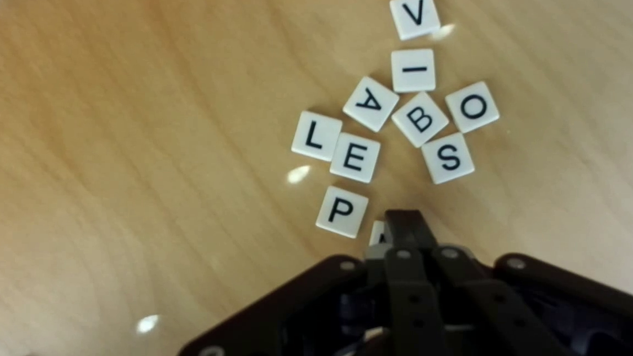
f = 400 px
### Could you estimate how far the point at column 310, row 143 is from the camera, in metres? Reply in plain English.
I'd estimate 0.18 m.

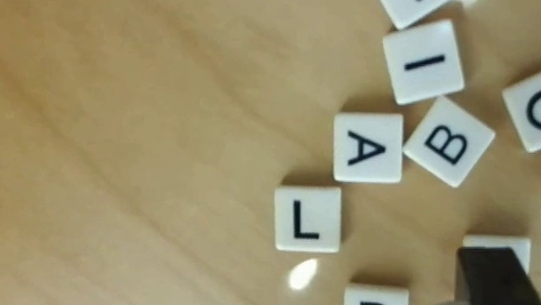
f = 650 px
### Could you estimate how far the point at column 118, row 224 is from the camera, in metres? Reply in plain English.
I'd estimate 0.20 m.

